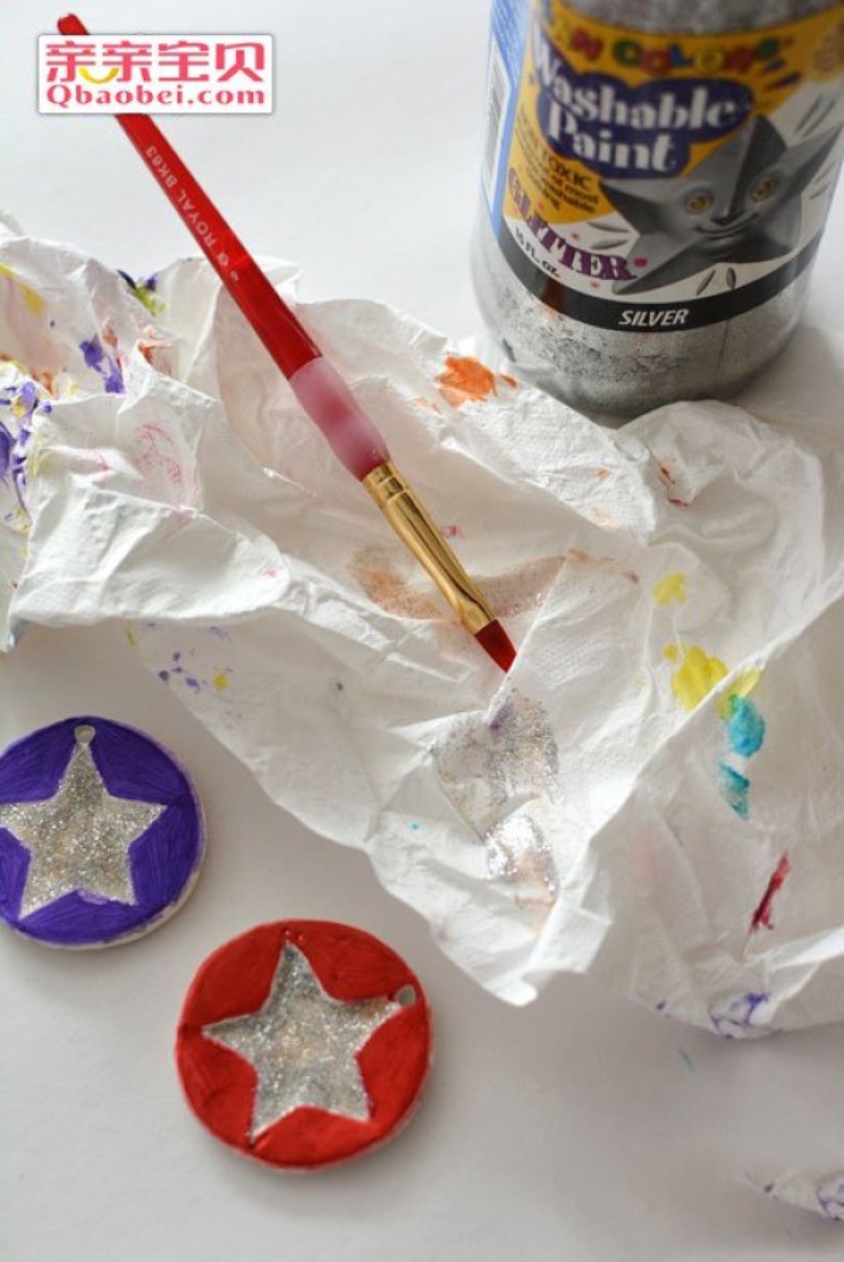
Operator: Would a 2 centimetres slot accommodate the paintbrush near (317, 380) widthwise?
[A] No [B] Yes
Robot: B
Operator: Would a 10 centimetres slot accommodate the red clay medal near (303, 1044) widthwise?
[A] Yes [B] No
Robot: A
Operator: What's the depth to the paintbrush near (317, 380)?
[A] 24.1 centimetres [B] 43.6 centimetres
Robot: B
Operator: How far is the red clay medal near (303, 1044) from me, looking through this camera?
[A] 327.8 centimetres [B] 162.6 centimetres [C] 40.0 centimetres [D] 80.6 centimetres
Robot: C
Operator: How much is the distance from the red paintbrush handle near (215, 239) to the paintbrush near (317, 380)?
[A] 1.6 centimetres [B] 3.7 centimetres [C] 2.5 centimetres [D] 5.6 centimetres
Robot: B
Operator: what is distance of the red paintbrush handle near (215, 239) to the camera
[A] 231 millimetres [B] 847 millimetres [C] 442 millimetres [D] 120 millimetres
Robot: C
